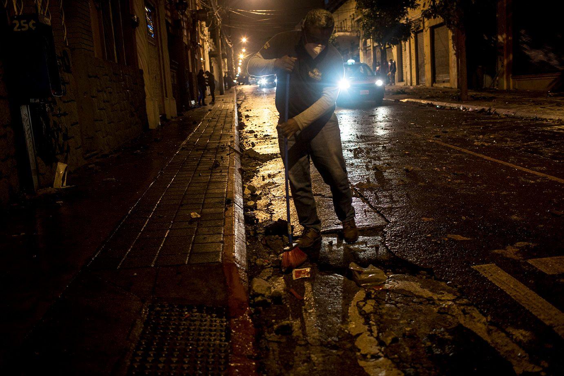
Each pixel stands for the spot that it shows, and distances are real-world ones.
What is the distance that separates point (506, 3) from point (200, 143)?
17.8m

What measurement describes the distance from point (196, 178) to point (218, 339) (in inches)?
160

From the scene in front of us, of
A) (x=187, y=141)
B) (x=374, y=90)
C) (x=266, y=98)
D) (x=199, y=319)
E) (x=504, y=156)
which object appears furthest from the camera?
(x=266, y=98)

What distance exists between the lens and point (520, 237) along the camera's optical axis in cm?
397

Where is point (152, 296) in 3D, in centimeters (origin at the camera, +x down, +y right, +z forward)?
(72, -87, 306)

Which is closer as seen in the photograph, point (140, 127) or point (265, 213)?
point (265, 213)

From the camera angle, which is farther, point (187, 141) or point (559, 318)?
point (187, 141)

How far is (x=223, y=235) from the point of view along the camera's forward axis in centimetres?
404

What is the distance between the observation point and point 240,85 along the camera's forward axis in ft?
250

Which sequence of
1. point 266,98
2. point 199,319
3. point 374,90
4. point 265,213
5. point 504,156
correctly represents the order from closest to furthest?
1. point 199,319
2. point 265,213
3. point 504,156
4. point 374,90
5. point 266,98

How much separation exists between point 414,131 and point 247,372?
9359 mm

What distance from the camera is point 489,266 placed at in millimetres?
3422

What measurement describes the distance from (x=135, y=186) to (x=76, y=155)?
1.96 meters

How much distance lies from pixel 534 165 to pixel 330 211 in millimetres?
3531

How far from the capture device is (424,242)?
13.1ft

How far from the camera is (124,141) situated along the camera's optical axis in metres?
10.4

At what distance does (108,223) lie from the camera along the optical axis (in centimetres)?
459

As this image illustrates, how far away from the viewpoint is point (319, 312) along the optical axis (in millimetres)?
2961

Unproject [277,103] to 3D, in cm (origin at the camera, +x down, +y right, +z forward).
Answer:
(-74, -4, 403)

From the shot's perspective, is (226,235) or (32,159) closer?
(226,235)

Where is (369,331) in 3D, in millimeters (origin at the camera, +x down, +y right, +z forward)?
(844, 518, 2693)

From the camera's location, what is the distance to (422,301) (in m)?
3.01

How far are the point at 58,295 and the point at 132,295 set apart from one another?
479 millimetres
